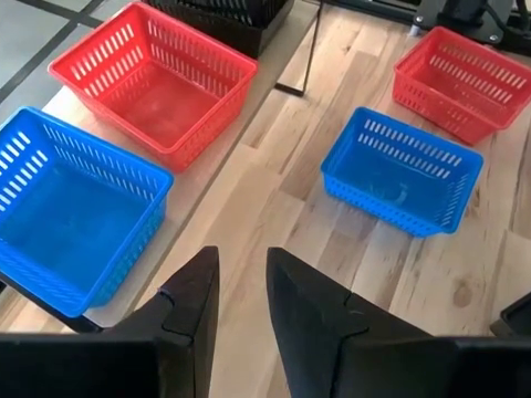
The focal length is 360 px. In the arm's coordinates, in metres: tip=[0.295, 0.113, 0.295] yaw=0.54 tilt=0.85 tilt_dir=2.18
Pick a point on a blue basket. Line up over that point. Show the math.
Blue basket: pixel (52, 202)
Where the gripper would land: (250, 360)
Error right in the image ≈ -0.169 m
Error up in the image ≈ 0.115 m
Image right, in the arm's axes = (cos(yaw), sin(yaw)) = (cos(0.54), sin(0.54)) = (0.858, 0.514)
Image up, in the arm's axes = (-sin(yaw), cos(yaw)) = (-0.514, 0.858)
Move = error right × image right + error up × image up = -0.169 × (0.858, 0.514) + 0.115 × (-0.514, 0.858) = (-0.204, 0.012) m
Goal = tip + move = (0.295, 0.113) + (-0.204, 0.012) = (0.091, 0.125) m
Distance to move = √((-0.204)² + 0.012²) = 0.204 m
Lined up to begin with (within 0.02 m)? 0.204 ≥ 0.02, so no
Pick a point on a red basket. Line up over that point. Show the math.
Red basket: pixel (153, 75)
Where the gripper would land: (250, 360)
Error right in the image ≈ -0.089 m
Error up in the image ≈ 0.260 m
Image right, in the arm's axes = (cos(yaw), sin(yaw)) = (cos(0.54), sin(0.54)) = (0.858, 0.514)
Image up, in the arm's axes = (-sin(yaw), cos(yaw)) = (-0.514, 0.858)
Move = error right × image right + error up × image up = -0.089 × (0.858, 0.514) + 0.260 × (-0.514, 0.858) = (-0.210, 0.177) m
Goal = tip + move = (0.295, 0.113) + (-0.210, 0.177) = (0.085, 0.290) m
Distance to move = √((-0.210)² + 0.177²) = 0.275 m
Lined up to begin with (within 0.02 m)? 0.275 ≥ 0.02, so no
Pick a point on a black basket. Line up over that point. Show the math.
Black basket: pixel (247, 38)
Where the gripper would land: (250, 360)
Error right in the image ≈ 0.009 m
Error up in the image ≈ 0.265 m
Image right, in the arm's axes = (cos(yaw), sin(yaw)) = (cos(0.54), sin(0.54)) = (0.858, 0.514)
Image up, in the arm's axes = (-sin(yaw), cos(yaw)) = (-0.514, 0.858)
Move = error right × image right + error up × image up = 0.009 × (0.858, 0.514) + 0.265 × (-0.514, 0.858) = (-0.128, 0.232) m
Goal = tip + move = (0.295, 0.113) + (-0.128, 0.232) = (0.167, 0.345) m
Distance to move = √((-0.128)² + 0.232²) = 0.265 m
Lined up to begin with (within 0.02 m)? 0.265 ≥ 0.02, so no
